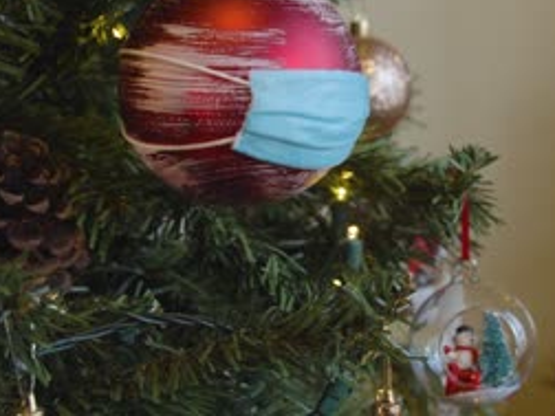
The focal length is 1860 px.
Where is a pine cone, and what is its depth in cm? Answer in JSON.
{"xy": [12, 208], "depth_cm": 84.3}
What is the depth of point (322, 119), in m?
0.772
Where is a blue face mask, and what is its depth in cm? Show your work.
Location: (305, 117)
Edge pixels: (238, 133), (368, 102)
Size in the image = √((368 - 238)² + (133 - 102)²) = 134 px
Actual size ≈ 5.5 cm
Depth = focal length × actual size / size in the image = 1860 × 5.5 / 134 = 76.3 cm
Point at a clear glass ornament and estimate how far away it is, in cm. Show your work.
Location: (472, 342)
Edge pixels: (461, 263), (481, 403)
Size in the image = √((481 - 461)² + (403 - 263)²) = 141 px
Actual size ≈ 6.8 cm
Depth = focal length × actual size / size in the image = 1860 × 6.8 / 141 = 89.7 cm
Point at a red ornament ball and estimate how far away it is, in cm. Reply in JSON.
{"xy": [203, 64], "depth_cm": 75.9}
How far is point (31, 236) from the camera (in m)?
0.843
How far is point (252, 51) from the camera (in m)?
0.760
